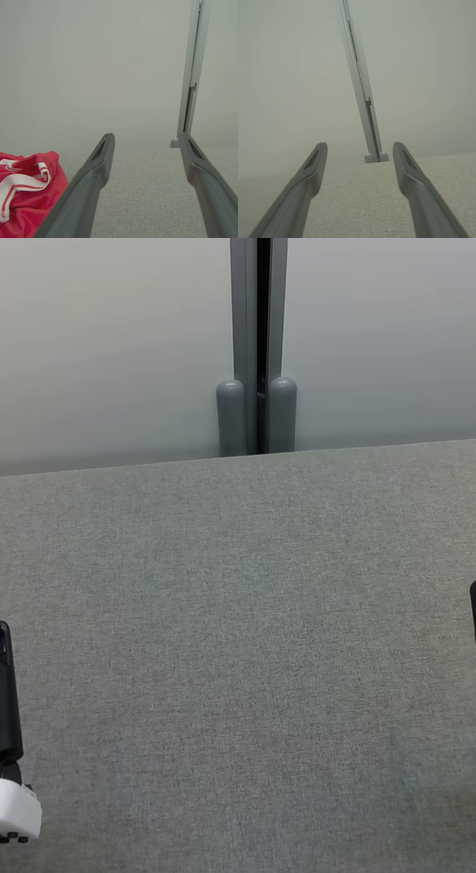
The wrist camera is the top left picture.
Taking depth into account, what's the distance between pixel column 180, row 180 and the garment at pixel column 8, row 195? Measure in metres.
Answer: 0.273 metres
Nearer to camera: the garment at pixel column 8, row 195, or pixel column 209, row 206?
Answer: pixel column 209, row 206
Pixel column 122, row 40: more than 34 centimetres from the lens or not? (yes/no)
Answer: yes
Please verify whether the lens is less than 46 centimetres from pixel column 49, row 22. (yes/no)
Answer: no
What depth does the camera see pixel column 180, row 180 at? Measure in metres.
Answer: 0.297 metres
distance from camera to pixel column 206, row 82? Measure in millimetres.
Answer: 639 millimetres
